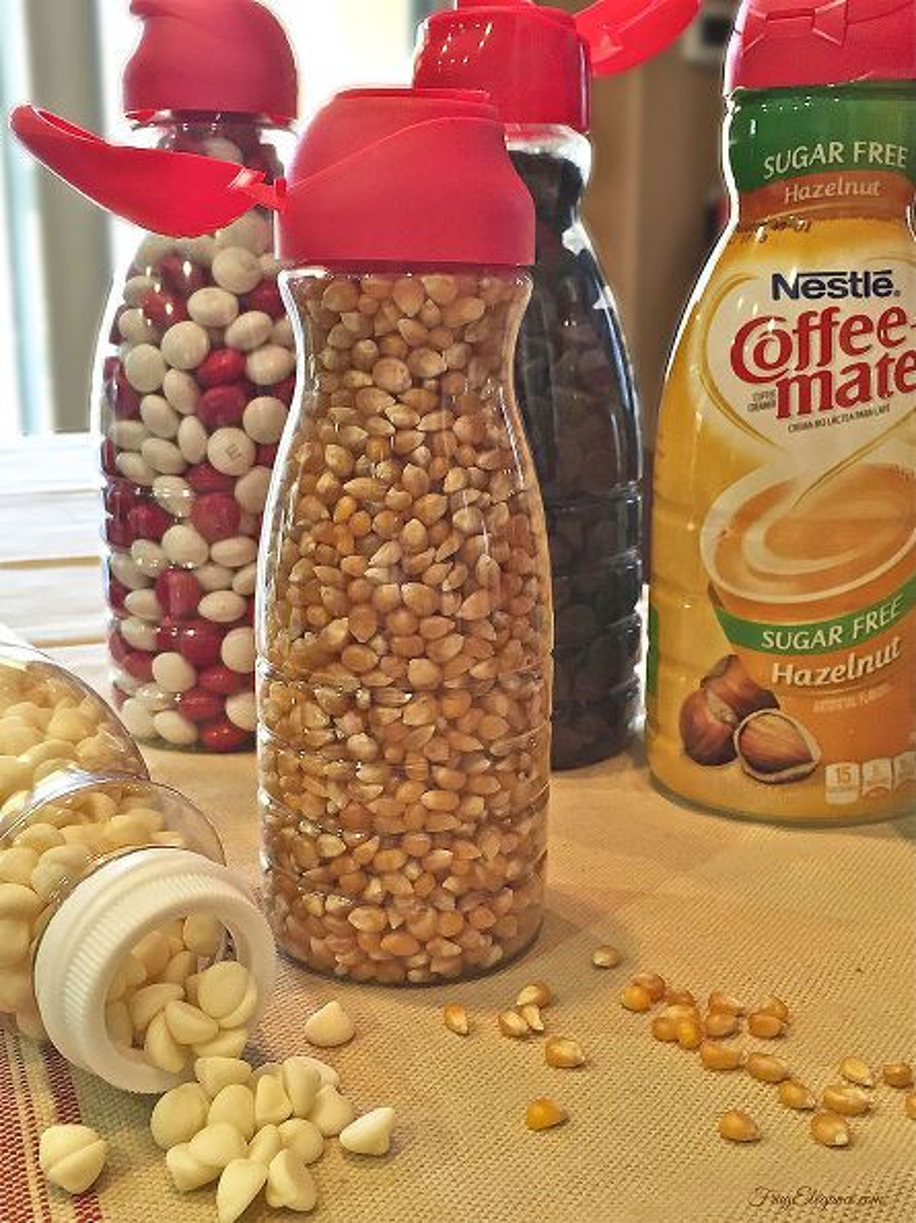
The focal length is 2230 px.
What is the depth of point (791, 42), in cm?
56.3
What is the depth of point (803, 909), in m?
0.559
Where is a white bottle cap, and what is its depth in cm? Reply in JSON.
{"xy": [118, 933], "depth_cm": 44.6}
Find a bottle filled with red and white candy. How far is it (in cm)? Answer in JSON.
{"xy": [194, 456], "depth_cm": 63.7}
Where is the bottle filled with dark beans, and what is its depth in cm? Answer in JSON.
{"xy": [581, 456], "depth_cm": 63.2}
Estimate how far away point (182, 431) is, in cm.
63.5
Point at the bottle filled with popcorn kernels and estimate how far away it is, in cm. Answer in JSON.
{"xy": [406, 554], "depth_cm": 49.9}
